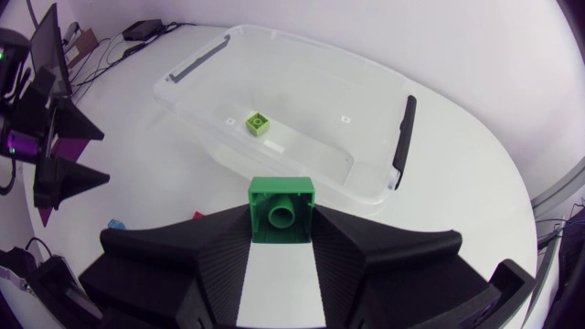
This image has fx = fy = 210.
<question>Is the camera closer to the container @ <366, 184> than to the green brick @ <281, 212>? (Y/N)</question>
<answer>N</answer>
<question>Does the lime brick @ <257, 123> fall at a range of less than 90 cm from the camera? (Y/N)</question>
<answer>Y</answer>
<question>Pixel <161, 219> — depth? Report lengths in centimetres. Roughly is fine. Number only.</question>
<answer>30</answer>
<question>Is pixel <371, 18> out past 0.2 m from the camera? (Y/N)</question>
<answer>Y</answer>
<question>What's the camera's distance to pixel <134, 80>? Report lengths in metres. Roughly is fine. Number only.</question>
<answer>0.51</answer>
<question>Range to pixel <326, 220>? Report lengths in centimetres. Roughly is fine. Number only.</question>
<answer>7</answer>
